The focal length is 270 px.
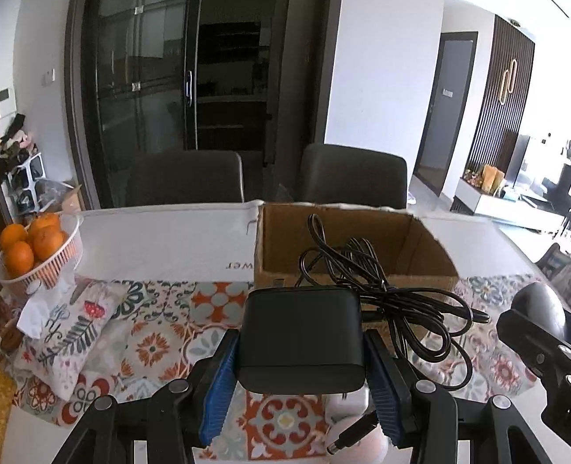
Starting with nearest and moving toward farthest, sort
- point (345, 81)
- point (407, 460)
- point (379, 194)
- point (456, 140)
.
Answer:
1. point (407, 460)
2. point (379, 194)
3. point (345, 81)
4. point (456, 140)

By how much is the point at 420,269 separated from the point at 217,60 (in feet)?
11.53

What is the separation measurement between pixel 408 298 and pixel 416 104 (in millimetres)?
1622

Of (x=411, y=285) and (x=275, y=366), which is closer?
(x=275, y=366)

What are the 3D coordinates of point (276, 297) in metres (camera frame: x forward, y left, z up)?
(0.119, 0.004, -0.029)

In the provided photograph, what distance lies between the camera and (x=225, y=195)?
73.6cm

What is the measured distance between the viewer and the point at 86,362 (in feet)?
0.95

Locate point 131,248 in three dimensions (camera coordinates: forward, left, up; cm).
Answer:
(52.5, 33.8, -2.7)

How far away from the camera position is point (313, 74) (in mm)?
1346

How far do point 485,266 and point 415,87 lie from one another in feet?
3.98

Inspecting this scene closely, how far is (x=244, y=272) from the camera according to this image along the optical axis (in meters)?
0.48

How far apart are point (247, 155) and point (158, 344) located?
325.8cm

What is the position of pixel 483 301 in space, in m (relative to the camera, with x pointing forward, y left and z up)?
(0.438, -0.412, -0.132)

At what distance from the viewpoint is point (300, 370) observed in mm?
91

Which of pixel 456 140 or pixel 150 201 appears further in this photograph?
pixel 456 140

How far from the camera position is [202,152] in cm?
72.9

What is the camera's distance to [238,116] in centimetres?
311.7

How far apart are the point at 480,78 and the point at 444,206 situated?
5.113 ft

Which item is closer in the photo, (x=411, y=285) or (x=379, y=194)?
(x=411, y=285)

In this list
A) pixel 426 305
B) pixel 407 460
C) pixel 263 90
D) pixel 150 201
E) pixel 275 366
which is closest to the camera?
pixel 275 366

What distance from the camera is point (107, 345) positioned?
323 millimetres

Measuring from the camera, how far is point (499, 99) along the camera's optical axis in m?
1.86

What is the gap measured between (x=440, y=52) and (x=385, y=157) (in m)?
3.33
